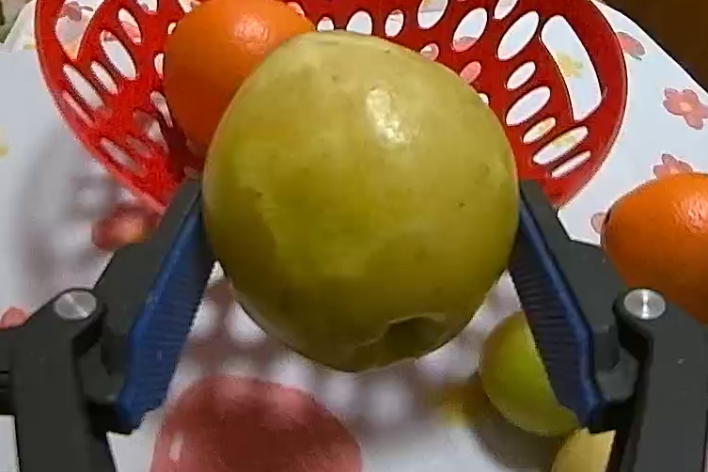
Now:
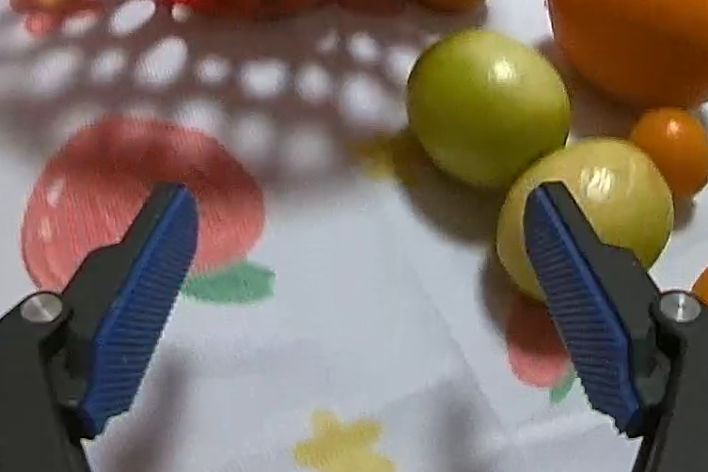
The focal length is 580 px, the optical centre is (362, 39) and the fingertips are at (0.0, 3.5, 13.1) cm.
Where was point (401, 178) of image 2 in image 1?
[472, 423]
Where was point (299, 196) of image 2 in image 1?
[388, 444]
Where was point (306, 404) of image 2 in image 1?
out of view
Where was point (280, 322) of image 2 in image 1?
out of view
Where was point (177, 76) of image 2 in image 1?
[267, 335]
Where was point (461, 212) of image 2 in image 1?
[520, 448]
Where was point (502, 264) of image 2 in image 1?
out of view
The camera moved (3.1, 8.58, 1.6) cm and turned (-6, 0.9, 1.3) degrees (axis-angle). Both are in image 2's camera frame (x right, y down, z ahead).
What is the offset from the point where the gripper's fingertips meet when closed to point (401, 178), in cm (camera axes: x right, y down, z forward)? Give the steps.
Same point in image 1: (472, 423)
Lens distortion: too large to triangulate
Estimated depth ~ 19.7 cm
Right of the camera = (x - centre x) * depth / focal length = (401 - 362) * 19.7 / 580 = 1.3 cm
Down from the camera = (y - centre y) * depth / focal length = (178 - 39) * 19.7 / 580 = 4.7 cm
Offset = (right, down, depth) - fingertips = (1.3, 4.7, 19.7) - (0.0, 3.5, 13.1) = (1.3, 1.2, 6.6) cm
If I closed now, would that point be between the fingertips? no
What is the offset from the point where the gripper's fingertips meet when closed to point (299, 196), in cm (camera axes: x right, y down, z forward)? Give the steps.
Same point in image 1: (388, 444)
Lens distortion: too large to triangulate
Estimated depth ~ 18.5 cm
Right of the camera = (x - centre x) * depth / focal length = (299 - 362) * 18.5 / 580 = -2.0 cm
Down from the camera = (y - centre y) * depth / focal length = (196 - 39) * 18.5 / 580 = 5.0 cm
Offset = (right, down, depth) - fingertips = (-2.0, 5.0, 18.5) - (0.0, 3.5, 13.1) = (-2.0, 1.5, 5.4) cm
If I closed now, would that point be between the fingertips? no
